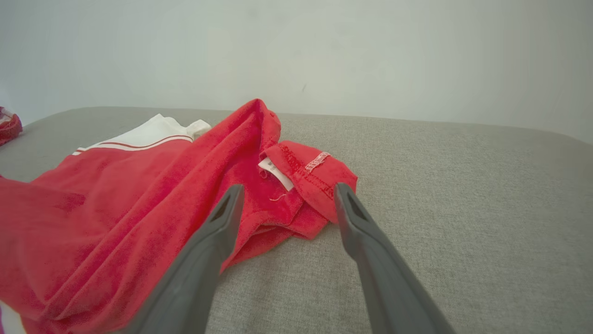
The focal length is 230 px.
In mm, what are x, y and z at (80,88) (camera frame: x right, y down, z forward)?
(-675, -297, 651)

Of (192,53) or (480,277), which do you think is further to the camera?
(192,53)

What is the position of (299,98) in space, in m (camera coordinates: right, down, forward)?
(-0.001, -0.201, 0.523)

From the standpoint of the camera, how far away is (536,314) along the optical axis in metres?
0.127

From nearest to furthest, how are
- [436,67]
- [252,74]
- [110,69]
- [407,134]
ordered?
[407,134], [436,67], [252,74], [110,69]

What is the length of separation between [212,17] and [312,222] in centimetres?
52.3

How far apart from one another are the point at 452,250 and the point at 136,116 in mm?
497

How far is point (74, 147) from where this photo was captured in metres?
0.304

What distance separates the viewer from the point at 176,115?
1.302ft

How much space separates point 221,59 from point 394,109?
1.330 ft

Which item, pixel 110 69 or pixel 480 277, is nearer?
pixel 480 277

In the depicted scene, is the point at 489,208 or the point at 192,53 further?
the point at 192,53

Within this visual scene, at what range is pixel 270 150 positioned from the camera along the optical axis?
0.571ft

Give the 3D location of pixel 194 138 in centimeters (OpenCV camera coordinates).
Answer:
(-13.4, -6.0, 28.5)

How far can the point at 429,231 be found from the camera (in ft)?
0.570

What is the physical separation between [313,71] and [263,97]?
0.137m

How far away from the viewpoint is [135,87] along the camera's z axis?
605 millimetres

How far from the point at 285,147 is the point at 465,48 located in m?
0.438

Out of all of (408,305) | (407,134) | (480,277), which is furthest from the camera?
(407,134)

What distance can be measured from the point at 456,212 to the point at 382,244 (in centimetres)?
15.3

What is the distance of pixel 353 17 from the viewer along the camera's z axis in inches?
16.15

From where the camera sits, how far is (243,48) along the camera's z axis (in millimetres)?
486

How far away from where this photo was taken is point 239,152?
0.188 m
